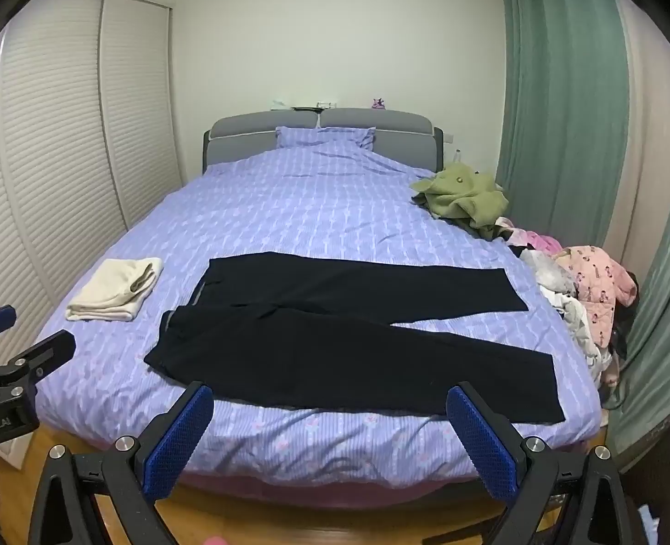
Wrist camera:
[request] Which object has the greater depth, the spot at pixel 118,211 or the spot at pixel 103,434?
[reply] The spot at pixel 118,211.
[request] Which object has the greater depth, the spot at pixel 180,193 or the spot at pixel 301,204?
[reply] The spot at pixel 180,193.
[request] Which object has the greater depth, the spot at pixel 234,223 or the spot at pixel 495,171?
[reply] The spot at pixel 495,171.
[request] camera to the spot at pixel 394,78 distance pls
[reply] Roughly 1.86 meters.
